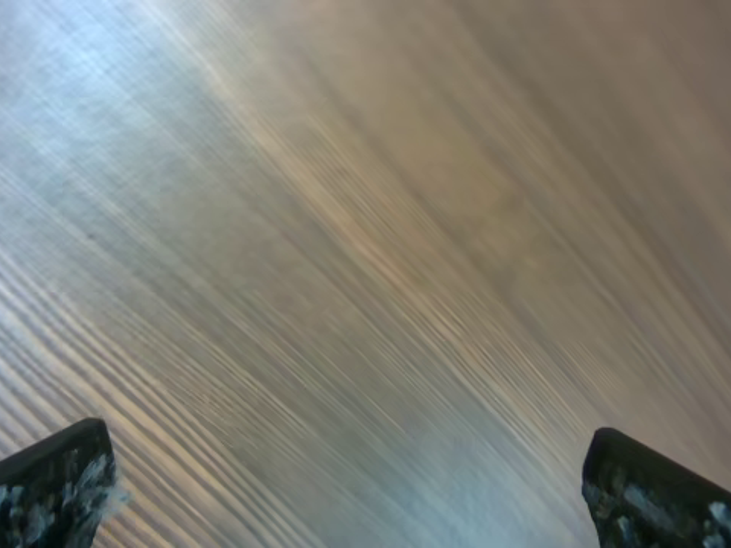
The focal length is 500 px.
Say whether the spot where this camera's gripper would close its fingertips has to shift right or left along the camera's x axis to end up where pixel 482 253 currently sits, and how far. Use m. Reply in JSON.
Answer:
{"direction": "right", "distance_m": 0.072}

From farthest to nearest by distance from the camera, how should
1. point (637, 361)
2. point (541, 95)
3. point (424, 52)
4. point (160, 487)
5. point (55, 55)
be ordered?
point (637, 361) > point (541, 95) > point (424, 52) > point (160, 487) > point (55, 55)

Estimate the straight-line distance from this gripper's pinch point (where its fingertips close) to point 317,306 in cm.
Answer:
17.8

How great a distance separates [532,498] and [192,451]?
0.21m

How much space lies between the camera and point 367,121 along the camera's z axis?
0.27 m

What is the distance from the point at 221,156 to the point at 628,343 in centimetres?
28.1

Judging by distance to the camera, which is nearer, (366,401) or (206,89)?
(206,89)

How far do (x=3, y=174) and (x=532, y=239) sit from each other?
284mm

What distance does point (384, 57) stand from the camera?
0.27 meters

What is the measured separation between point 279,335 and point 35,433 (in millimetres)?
127

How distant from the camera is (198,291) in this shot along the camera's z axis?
0.25m

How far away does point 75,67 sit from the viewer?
23.2 centimetres

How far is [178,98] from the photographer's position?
24.6cm

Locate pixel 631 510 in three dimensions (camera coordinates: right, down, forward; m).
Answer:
(0.044, 0.039, 0.082)

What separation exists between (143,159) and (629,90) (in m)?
0.30

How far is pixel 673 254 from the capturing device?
0.34m

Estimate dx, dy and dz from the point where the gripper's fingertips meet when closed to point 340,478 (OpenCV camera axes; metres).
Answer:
(-0.012, 0.082, 0.184)

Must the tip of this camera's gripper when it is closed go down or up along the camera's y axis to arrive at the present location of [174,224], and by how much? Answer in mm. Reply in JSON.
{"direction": "up", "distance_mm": 59}

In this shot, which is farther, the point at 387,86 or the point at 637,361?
the point at 637,361

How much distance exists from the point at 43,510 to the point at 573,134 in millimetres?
320

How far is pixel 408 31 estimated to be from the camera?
0.909 ft

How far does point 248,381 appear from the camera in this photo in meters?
0.26

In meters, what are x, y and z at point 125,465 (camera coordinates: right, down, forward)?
(-0.122, 0.098, 0.248)

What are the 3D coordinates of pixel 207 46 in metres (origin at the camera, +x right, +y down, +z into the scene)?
(-0.080, -0.116, 0.248)

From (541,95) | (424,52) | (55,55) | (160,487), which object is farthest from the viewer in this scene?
(541,95)

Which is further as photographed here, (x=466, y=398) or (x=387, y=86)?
(x=466, y=398)

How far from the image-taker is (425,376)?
290 millimetres
